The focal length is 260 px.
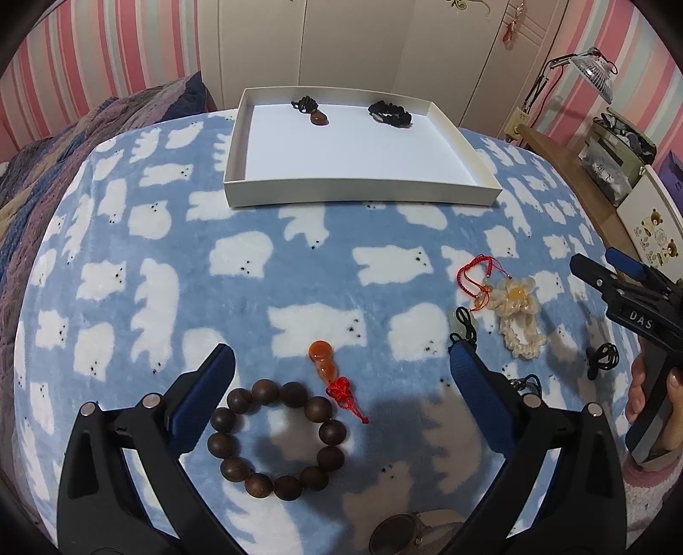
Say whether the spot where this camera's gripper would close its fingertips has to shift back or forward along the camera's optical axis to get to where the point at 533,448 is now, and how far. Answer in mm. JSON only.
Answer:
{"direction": "back", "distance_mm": 87}

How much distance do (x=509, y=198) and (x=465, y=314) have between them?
0.25m

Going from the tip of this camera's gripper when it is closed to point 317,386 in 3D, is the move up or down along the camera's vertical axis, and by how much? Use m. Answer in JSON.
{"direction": "down", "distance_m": 0.048}

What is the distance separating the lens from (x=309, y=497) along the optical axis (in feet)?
0.44

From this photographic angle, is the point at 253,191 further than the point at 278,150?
No

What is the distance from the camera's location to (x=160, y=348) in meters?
0.17

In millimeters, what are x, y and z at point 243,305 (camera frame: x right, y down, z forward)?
(-78, 26, 199)

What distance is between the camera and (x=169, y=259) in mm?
204

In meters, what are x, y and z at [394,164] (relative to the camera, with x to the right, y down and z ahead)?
(0.069, -0.139, 0.316)

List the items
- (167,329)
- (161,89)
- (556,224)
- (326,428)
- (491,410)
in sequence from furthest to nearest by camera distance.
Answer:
(161,89), (556,224), (167,329), (326,428), (491,410)

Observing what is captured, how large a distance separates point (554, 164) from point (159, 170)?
869mm

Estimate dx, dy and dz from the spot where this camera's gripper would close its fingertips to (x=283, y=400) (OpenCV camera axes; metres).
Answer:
(-0.039, 0.051, 0.030)

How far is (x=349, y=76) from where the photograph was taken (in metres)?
0.86

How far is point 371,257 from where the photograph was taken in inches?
9.47

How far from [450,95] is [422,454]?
51.81 inches

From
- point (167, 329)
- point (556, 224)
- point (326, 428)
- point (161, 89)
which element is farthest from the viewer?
point (161, 89)

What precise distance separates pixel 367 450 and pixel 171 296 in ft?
0.65

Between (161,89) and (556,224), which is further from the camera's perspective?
(161,89)

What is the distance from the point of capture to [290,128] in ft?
1.06

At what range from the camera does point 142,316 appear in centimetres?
17.5

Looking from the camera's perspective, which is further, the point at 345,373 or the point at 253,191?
the point at 253,191

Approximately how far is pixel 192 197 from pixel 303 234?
0.431ft

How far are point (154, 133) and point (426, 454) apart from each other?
517 millimetres

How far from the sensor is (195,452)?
135mm

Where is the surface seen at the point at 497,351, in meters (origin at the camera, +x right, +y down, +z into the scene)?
(0.149, 0.075, 0.212)

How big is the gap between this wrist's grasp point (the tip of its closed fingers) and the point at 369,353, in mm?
75

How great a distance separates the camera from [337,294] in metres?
0.22
